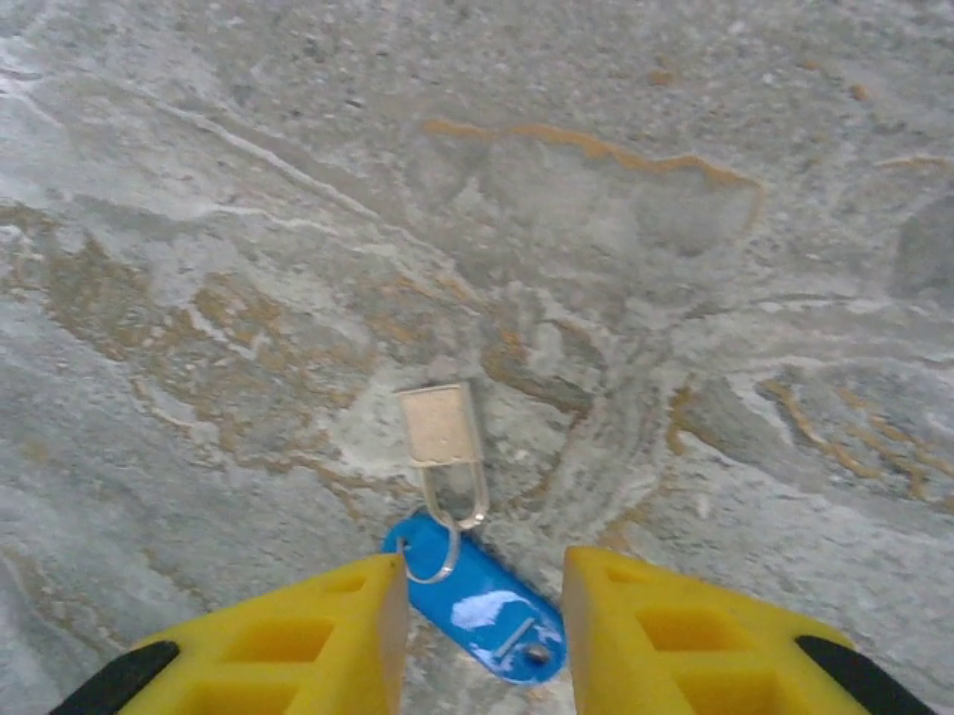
The blue key tag near (480, 604) has a depth from the camera of 12.8 cm.
Aligning the fingers with the blue key tag near (480, 604), as seen in the wrist camera, takes a vertical move of 3.2 cm down.
